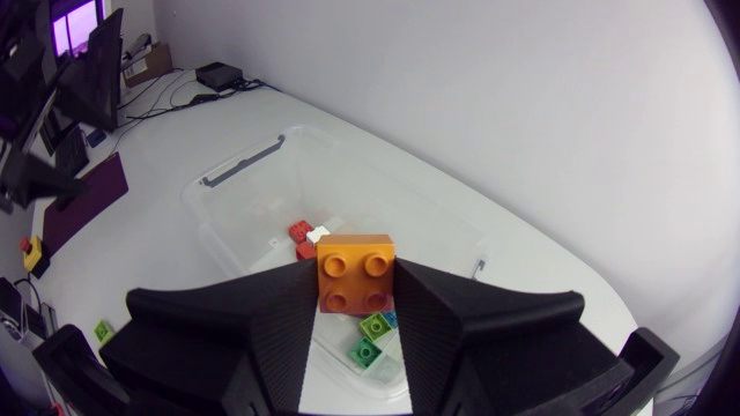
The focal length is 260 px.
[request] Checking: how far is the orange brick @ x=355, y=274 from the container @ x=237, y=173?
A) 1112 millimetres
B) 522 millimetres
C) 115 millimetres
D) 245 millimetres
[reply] D)
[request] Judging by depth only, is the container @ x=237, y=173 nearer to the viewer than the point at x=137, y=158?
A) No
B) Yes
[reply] B)
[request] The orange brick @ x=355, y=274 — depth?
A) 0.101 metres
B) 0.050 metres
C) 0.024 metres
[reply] A)
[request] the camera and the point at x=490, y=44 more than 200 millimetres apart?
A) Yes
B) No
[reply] A)
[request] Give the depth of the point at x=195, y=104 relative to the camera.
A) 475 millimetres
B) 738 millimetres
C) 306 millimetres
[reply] B)
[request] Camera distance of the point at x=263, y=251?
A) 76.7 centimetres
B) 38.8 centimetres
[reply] B)
